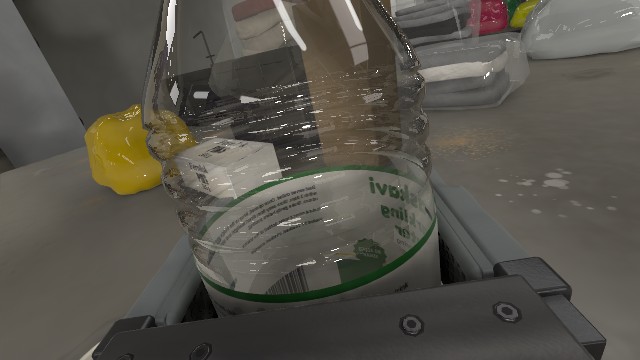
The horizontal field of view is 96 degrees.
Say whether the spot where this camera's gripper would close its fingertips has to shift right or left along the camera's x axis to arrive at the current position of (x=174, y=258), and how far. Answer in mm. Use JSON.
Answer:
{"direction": "left", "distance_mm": 57}

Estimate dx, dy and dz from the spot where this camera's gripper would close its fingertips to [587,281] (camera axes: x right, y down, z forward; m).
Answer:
(0.255, 0.085, 0.123)

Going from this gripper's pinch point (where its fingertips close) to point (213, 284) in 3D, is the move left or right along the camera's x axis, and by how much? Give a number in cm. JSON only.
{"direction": "left", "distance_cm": 3.1}

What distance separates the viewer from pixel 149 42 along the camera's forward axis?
4270 millimetres

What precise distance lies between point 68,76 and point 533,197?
16.293ft

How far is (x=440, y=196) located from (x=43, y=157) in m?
2.688

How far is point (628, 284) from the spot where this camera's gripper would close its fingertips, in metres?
0.315

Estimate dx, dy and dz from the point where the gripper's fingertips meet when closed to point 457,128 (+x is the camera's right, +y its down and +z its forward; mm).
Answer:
(334, -138, 550)

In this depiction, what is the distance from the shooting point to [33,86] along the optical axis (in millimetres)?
1885

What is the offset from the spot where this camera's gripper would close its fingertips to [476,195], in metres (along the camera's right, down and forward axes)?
(0.236, 0.011, 0.285)

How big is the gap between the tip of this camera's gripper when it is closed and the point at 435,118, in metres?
0.750

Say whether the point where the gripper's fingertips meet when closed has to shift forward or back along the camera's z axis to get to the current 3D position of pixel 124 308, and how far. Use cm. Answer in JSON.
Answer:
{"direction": "forward", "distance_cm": 22.0}

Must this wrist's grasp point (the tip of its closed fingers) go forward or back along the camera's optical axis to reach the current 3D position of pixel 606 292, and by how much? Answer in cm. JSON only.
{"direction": "forward", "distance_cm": 11.0}

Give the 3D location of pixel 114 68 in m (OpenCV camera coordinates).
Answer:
(-2.855, -1.549, 4.004)

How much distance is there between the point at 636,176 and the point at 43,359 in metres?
0.785

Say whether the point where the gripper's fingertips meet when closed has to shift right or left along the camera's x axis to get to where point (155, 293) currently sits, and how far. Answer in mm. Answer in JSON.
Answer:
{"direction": "left", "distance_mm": 55}

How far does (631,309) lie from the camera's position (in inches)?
9.65

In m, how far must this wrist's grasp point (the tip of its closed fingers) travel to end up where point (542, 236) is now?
0.323

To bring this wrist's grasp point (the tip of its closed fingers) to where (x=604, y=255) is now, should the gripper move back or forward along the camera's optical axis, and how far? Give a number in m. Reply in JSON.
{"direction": "forward", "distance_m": 0.145}

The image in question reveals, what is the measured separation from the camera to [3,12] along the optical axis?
174.5 cm
